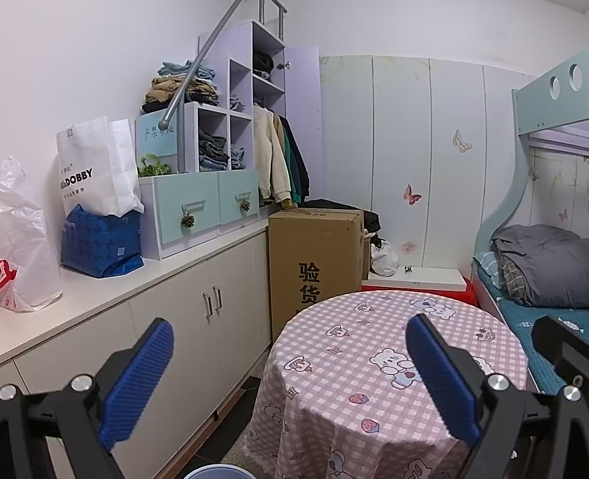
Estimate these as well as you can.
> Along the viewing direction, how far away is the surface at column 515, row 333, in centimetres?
99.2 cm.
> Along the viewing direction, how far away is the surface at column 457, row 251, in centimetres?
189.4 cm.
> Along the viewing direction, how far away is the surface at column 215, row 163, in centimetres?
125.8 cm.
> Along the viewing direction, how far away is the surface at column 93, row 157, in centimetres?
75.8 cm.
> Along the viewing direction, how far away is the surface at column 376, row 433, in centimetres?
36.5 cm.
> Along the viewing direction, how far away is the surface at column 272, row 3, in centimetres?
179.0 cm.
